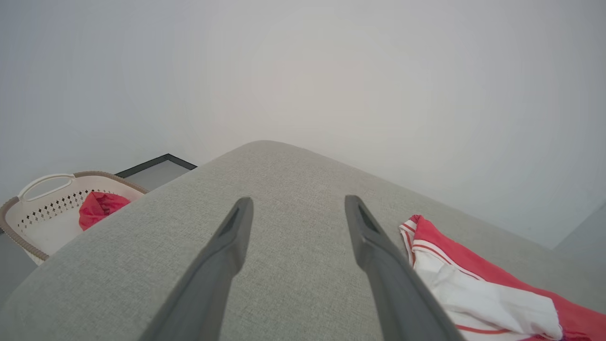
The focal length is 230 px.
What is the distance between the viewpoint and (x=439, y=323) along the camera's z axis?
5.0 cm

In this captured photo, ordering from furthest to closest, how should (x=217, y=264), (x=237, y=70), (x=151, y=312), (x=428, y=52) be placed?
(x=237, y=70), (x=428, y=52), (x=151, y=312), (x=217, y=264)

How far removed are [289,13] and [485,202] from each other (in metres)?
0.720

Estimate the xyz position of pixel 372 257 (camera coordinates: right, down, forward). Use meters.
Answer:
(0.021, 0.028, 0.069)

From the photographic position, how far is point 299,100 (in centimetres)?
67.9

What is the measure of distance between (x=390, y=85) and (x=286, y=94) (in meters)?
0.287

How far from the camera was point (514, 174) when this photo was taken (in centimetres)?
56.1

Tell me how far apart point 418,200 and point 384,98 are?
0.302m

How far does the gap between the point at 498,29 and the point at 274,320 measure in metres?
0.642

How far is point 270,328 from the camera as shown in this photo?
0.197 meters

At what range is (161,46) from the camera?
74.8 cm

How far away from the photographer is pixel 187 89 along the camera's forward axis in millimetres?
810

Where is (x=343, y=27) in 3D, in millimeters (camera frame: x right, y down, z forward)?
(102, -329, 554)

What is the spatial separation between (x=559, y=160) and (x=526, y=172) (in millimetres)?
70

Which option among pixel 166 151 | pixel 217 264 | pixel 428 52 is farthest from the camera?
pixel 166 151

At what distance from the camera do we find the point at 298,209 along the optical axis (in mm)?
326

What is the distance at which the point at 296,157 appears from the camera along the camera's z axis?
0.468 meters

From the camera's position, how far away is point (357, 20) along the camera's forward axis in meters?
0.536

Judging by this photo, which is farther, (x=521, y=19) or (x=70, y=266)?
(x=521, y=19)

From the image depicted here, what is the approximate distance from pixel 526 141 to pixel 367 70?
1.344 ft

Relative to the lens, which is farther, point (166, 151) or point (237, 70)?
point (166, 151)

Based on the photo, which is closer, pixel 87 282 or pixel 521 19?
pixel 87 282

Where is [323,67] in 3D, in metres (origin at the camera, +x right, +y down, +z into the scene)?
(0.059, -0.256, 0.617)
